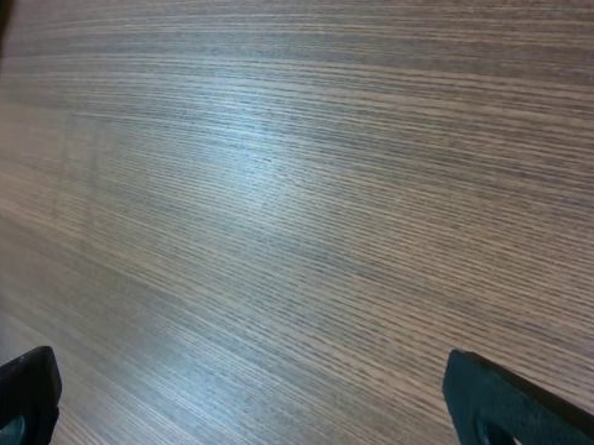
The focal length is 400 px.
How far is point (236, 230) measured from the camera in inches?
9.05

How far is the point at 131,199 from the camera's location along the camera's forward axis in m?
0.267

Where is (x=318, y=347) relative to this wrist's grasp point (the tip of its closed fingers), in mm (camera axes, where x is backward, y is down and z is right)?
(-114, 30, 20)

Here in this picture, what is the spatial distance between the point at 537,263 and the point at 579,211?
25 mm

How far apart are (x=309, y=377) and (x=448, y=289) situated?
0.083 meters

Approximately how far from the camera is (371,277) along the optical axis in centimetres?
19.7

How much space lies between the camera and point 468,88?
180 millimetres

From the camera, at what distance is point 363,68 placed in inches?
7.85

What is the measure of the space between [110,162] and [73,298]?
0.110 m

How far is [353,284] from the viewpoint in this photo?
0.660 ft

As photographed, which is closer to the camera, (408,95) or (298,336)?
(408,95)

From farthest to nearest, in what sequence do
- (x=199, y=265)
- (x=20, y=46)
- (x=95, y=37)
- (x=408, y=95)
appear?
(x=20, y=46) > (x=95, y=37) > (x=199, y=265) > (x=408, y=95)

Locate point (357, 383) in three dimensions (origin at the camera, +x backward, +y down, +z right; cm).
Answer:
(-20.0, 7.9, 2.9)

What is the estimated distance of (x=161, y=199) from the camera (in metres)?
0.255

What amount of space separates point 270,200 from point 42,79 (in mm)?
241

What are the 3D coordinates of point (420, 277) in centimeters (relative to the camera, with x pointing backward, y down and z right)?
(-18.8, 2.5, 5.5)

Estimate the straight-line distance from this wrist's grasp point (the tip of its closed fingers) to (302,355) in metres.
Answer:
0.124

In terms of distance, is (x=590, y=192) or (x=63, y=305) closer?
(x=590, y=192)

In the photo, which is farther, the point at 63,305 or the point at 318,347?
the point at 63,305

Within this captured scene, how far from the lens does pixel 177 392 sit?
0.249m

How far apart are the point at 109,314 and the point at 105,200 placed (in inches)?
3.22

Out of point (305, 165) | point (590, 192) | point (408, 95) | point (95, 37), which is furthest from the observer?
point (95, 37)

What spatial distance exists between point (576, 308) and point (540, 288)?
0.013m

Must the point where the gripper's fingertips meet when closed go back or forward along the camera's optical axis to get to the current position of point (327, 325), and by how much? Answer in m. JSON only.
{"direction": "forward", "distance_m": 0.112}

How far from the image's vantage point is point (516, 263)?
0.565 ft

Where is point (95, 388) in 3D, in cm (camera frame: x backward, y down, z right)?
(-28.1, 12.2, -14.8)

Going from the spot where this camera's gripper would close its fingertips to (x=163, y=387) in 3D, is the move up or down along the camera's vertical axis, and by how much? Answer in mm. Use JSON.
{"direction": "down", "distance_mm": 73}
